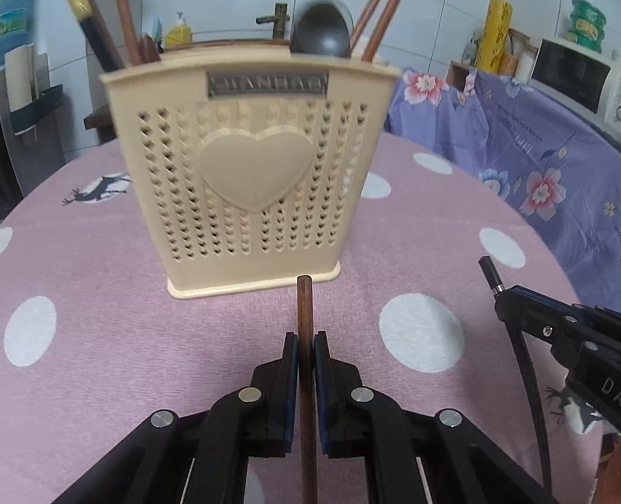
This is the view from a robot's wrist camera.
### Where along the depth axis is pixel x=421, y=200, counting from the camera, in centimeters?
32.7 cm

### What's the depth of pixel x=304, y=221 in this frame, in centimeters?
17.3 cm

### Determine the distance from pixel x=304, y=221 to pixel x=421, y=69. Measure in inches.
47.7 in

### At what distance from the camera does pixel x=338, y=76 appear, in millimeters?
109 mm

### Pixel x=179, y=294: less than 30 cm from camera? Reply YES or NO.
YES

